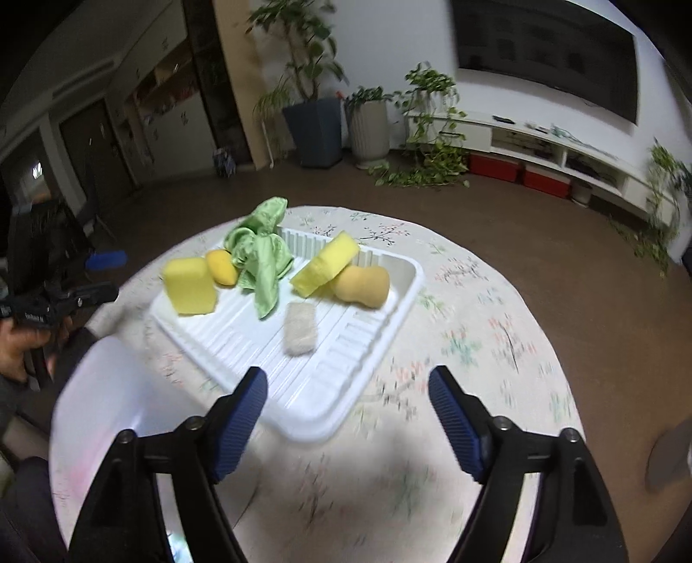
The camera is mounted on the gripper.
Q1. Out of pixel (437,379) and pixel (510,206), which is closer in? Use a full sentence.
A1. Between pixel (437,379) and pixel (510,206), the one that comes first in depth is pixel (437,379).

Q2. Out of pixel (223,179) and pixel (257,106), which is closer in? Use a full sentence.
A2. Between pixel (223,179) and pixel (257,106), the one that comes first in depth is pixel (257,106).

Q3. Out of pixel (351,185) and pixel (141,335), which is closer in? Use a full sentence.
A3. Between pixel (351,185) and pixel (141,335), the one that comes first in depth is pixel (141,335).

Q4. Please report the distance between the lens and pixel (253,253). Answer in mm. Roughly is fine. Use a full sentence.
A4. From where the picture was taken, pixel (253,253) is about 263 mm away.

